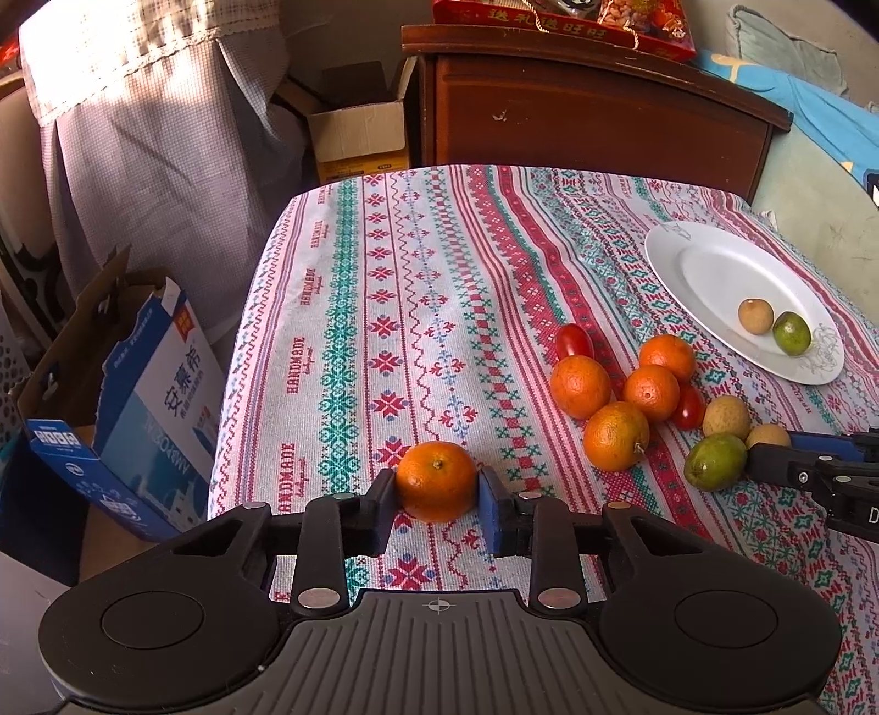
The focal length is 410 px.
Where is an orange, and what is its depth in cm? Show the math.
Position in the image: (437, 482)
Opposite edges: (436, 441), (436, 523)
Span in pixels = 523 - 441 = 82 px
True span: about 3.0 cm
Depth = focal length * true span / span in pixels = 410 * 3.0 / 82 = 15.0 cm
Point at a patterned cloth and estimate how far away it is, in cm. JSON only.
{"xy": [385, 308], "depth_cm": 24.5}
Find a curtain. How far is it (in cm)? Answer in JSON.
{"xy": [165, 138], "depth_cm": 32.4}
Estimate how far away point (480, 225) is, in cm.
32.3
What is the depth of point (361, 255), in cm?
29.1
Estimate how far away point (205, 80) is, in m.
0.300
